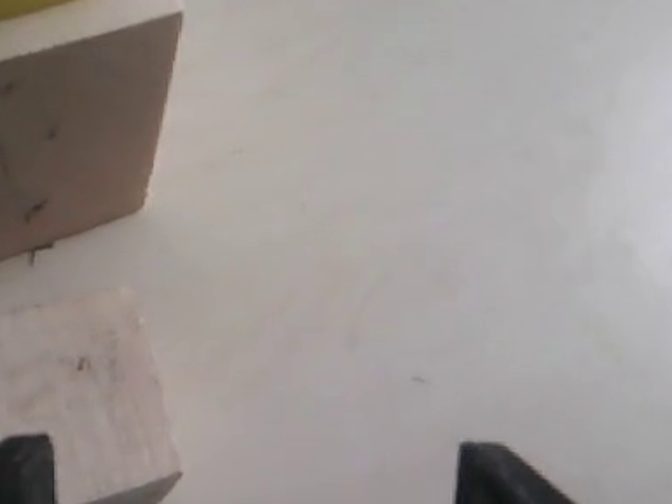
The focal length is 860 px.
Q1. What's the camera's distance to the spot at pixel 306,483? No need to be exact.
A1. It's roughly 0.20 m from the lens.

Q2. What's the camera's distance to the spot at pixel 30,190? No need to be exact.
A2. It's roughly 0.18 m from the lens.

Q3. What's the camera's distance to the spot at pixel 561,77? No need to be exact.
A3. It's roughly 0.29 m from the lens.

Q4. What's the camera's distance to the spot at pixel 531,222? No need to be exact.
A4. It's roughly 0.26 m from the lens.

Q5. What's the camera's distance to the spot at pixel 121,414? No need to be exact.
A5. It's roughly 0.16 m from the lens.

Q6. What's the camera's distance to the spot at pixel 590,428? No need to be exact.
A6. It's roughly 0.23 m from the lens.

